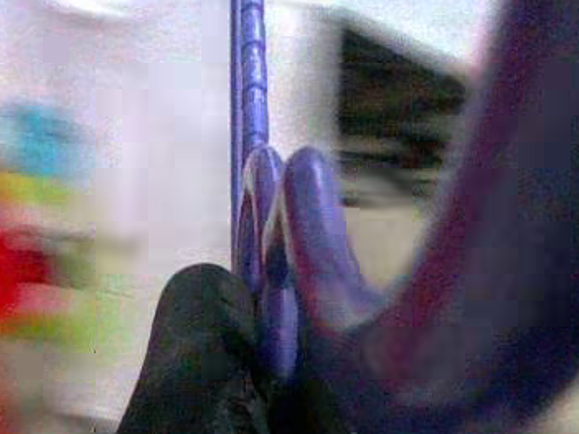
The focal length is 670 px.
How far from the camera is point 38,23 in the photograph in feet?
1.719

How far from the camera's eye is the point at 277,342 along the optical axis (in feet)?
0.248

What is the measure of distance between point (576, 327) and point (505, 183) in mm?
14

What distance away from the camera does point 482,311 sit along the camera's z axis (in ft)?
0.210

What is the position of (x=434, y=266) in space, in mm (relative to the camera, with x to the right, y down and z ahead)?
(14, 5, 68)

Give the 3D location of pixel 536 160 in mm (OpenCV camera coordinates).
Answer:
(21, -5, 60)

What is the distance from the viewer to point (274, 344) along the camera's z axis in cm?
7.5

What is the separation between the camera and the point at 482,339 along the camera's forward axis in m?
0.065

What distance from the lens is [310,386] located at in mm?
72

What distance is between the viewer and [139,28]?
21.98 inches

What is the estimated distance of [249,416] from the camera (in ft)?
0.212

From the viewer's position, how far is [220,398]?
0.212ft

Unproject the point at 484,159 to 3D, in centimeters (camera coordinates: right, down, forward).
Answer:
(1.7, -0.5, 6.3)
